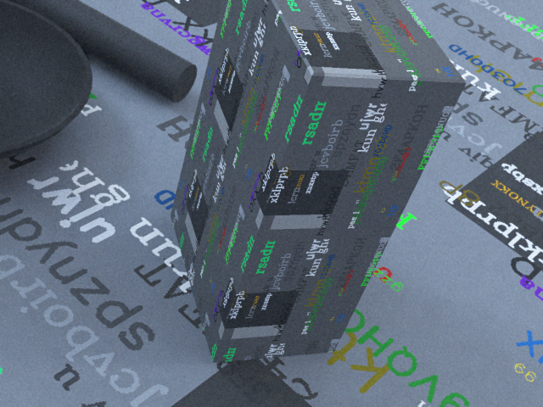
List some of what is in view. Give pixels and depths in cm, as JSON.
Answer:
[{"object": "box", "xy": [304, 165], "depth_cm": 29.1}]

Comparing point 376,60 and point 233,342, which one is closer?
point 376,60

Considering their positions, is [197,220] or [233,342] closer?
[233,342]

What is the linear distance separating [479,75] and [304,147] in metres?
0.366

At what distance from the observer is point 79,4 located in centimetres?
49.6

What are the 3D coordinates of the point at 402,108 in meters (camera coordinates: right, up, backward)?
(0.045, 0.032, -0.285)

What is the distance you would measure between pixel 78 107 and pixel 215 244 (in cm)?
11.6

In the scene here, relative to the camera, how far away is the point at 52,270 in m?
0.376

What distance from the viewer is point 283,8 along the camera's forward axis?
0.949ft

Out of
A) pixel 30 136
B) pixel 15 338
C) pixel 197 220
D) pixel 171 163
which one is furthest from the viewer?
pixel 171 163

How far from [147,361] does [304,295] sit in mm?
72

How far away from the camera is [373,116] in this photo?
0.931 feet

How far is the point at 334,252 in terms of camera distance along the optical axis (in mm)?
330

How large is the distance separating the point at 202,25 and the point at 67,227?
219 millimetres

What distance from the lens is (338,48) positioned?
279 mm

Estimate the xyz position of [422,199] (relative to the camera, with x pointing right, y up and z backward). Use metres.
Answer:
(0.087, 0.002, -0.485)

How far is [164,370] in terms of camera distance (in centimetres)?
35.1

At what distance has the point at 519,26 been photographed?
693 mm
